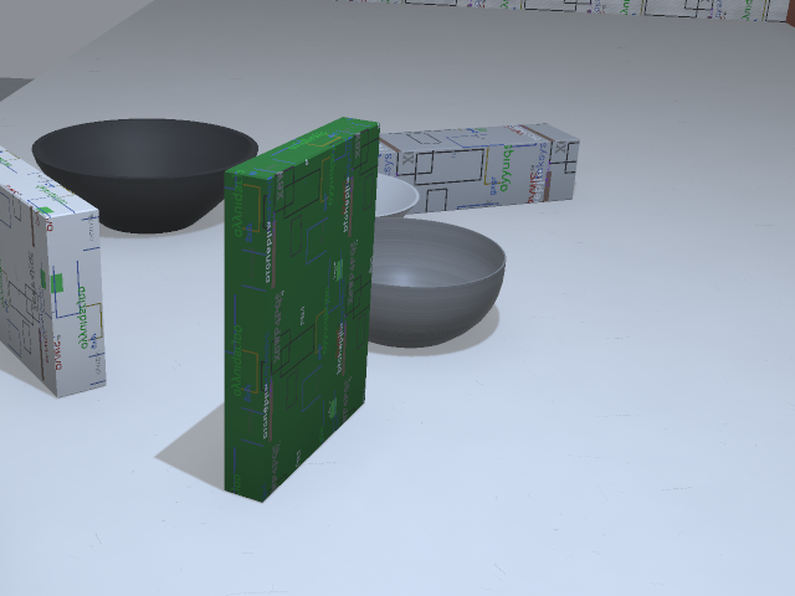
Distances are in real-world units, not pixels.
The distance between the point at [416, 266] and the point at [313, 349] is 23.7 cm.
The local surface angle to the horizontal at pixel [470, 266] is 72°.
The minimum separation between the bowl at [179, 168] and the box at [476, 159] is 6.7 cm.
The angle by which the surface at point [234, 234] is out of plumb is 0°.
